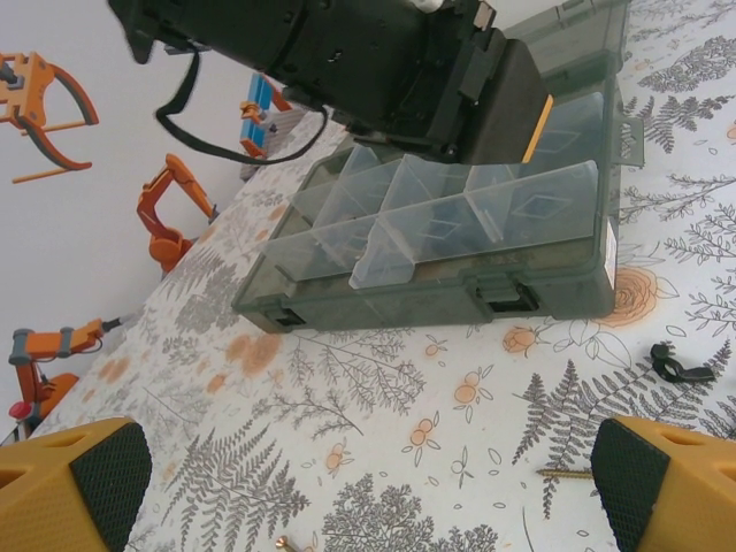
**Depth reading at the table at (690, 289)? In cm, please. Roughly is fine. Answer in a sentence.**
The table at (690, 289) appears at a camera distance of 22 cm.

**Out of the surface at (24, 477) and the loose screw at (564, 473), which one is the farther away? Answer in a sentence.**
Depth comparison of the surface at (24, 477) and the loose screw at (564, 473): the farther is the loose screw at (564, 473).

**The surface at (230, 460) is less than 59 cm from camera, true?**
Yes

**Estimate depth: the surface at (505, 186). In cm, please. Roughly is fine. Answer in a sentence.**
In camera coordinates, the surface at (505, 186) has a depth of 27 cm.

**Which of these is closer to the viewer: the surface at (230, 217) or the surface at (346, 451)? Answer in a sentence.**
Between the surface at (230, 217) and the surface at (346, 451), the lens is nearest to the surface at (346, 451).

